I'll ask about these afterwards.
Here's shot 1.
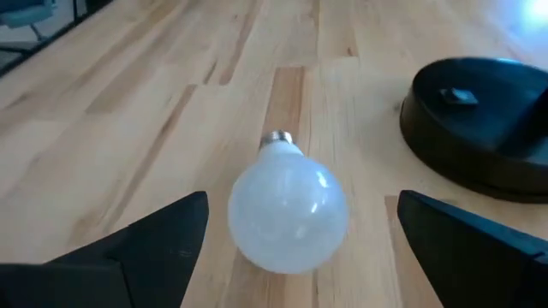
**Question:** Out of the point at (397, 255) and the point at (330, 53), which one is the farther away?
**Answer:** It would be the point at (330, 53).

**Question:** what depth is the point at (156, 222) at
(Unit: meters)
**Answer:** I'd say 0.077m.

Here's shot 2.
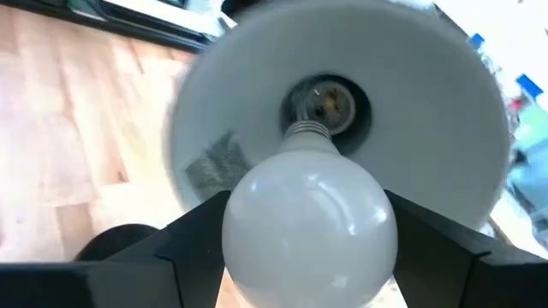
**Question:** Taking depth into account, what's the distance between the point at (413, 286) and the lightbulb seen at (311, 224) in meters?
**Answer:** About 0.037m, straight-line.

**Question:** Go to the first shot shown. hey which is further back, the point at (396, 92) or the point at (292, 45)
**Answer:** Looks like the point at (292, 45).

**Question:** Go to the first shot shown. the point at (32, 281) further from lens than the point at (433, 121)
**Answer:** No.

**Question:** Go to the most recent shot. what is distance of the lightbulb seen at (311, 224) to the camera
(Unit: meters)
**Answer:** 0.072m.

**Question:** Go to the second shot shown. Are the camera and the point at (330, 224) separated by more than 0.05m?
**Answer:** Yes.

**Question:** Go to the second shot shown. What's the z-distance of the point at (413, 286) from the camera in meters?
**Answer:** The depth is 0.079m.

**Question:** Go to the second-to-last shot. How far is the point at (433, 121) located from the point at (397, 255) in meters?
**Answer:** Looks like 0.087m.

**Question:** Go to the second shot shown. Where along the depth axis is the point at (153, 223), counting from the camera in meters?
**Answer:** It's roughly 0.376m from the lens.

